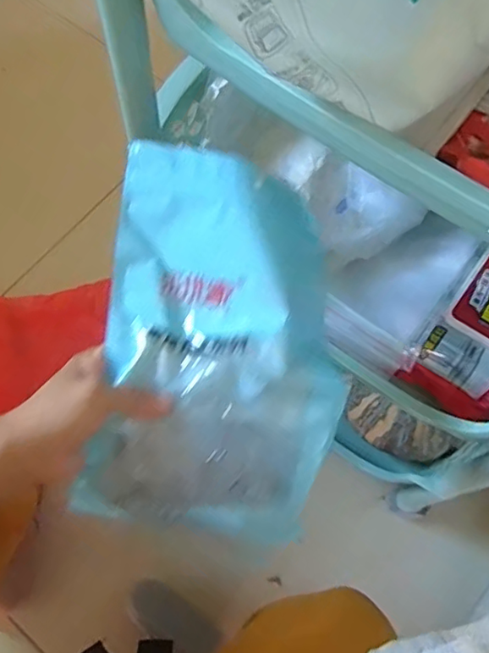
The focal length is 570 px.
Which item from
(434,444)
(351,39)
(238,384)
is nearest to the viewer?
(351,39)

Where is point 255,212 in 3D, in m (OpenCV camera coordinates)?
(0.007, -0.077, 0.391)

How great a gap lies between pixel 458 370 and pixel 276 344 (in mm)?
198

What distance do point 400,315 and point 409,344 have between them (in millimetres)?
31

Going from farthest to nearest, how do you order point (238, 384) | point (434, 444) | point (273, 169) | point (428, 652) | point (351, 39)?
point (434, 444), point (273, 169), point (238, 384), point (428, 652), point (351, 39)

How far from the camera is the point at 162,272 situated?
0.407 meters

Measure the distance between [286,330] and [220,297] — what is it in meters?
0.052

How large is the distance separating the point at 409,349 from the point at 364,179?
15.8 cm

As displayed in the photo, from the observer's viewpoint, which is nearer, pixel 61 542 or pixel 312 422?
pixel 312 422

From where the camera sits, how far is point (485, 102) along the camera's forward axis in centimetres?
33.1

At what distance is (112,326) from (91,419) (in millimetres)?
69

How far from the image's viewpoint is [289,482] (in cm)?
40.7

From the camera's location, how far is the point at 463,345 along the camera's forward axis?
500 millimetres

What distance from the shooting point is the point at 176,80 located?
0.480 metres

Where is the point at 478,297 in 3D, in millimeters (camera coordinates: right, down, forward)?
(202, -24, 511)

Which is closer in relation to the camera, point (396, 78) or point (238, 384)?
point (396, 78)

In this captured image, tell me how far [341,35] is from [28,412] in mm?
281

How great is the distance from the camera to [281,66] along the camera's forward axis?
0.249 meters

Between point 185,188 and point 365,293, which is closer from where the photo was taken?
point 185,188

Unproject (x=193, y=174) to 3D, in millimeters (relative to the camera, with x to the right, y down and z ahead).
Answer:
(-36, -104, 393)

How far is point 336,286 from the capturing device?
0.553 meters

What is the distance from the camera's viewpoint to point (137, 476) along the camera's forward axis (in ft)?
1.331

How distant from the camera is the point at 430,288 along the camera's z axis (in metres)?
0.531
